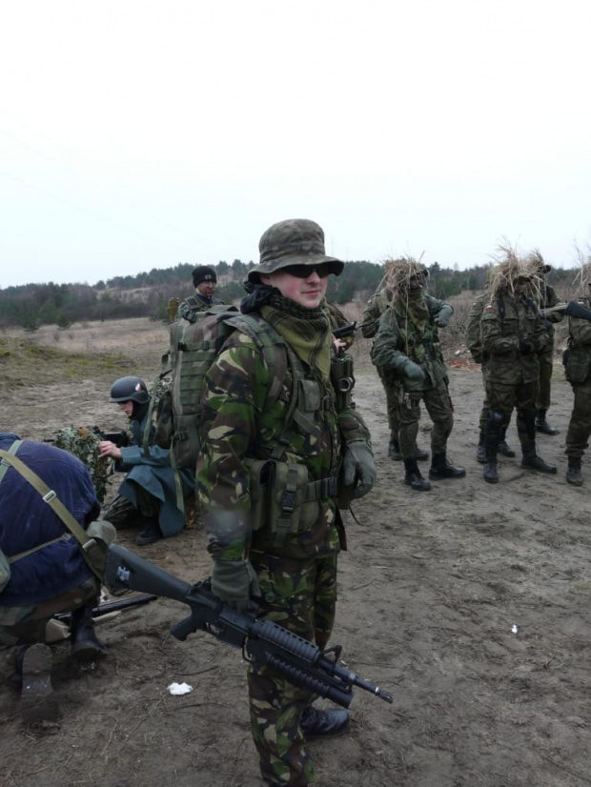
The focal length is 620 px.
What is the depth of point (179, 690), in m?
3.035
